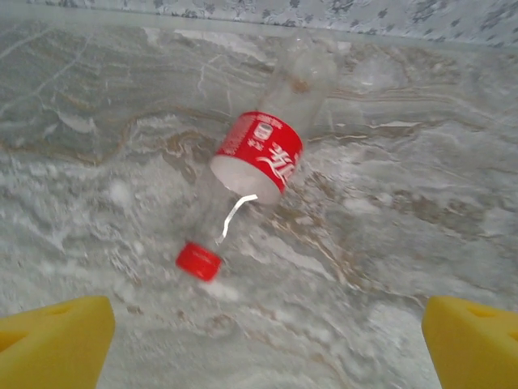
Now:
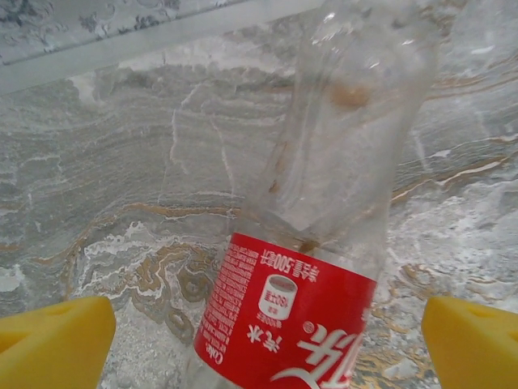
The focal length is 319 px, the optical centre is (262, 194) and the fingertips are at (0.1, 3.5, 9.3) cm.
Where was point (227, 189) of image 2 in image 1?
[227, 111]
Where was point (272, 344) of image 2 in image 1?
[259, 147]
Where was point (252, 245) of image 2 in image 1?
[252, 113]
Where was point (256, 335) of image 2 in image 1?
[252, 143]
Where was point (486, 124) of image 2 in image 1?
[364, 117]
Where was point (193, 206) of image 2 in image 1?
[206, 114]
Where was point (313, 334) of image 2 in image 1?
[276, 148]
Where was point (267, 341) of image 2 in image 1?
[257, 146]
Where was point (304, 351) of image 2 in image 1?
[271, 153]
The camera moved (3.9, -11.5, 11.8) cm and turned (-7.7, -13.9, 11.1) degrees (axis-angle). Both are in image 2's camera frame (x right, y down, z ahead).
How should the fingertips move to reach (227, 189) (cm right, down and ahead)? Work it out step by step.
Same point in image 1: (227, 111)
Lens distortion: small
Without the rotation = (227, 111) rotated by (7.7, 13.9, -11.1) degrees = (284, 65)
Shift in y = 65 - 189 = -124 px
Pixels from centre = 65 - 194 = -129 px
Depth = (focal length · move down - pixels from centre · move ahead) / shift = (319 · (-11.5) - (-129) · 11.8) / (-124) = (-3668.5 - (-1522.2)) / (-124) = -2146.3 / (-124) = 17.3 cm
Right of the camera = (x - centre x) · depth / focal length = (227 - 262) · 17.3 / 319 = -1.9 cm
Down from the camera = (y - centre y) · depth / focal length = (189 - 194) · 17.3 / 319 = -0.3 cm
From the fingertips = (right, down, depth) - fingertips = (-1.9, -0.3, 17.3) - (0.1, 3.5, 9.3) = (-2.0, -3.8, 8.0) cm
If I closed now, would that point be between the fingertips? no
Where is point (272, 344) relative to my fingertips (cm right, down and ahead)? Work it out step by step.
Same point in image 1: (259, 147)
Lens distortion: small
Without the rotation = (259, 147) rotated by (7.7, 13.9, -11.1) degrees = (324, 94)
Shift in y = 94 - 344 = -250 px
Pixels from centre = 94 - 194 = -100 px
Depth = (focal length · move down - pixels from centre · move ahead) / shift = (319 · (-11.5) - (-100) · 11.8) / (-250) = (-3668.5 - (-1180)) / (-250) = -2488.5 / (-250) = 10.0 cm
Right of the camera = (x - centre x) · depth / focal length = (272 - 262) · 10.0 / 319 = 0.3 cm
Down from the camera = (y - centre y) · depth / focal length = (344 - 194) · 10.0 / 319 = 4.7 cm
From the fingertips = (right, down, depth) - fingertips = (0.3, 4.7, 10.0) - (0.1, 3.5, 9.3) = (0.2, 1.2, 0.7) cm
If I closed now, would that point be between the fingertips? maybe
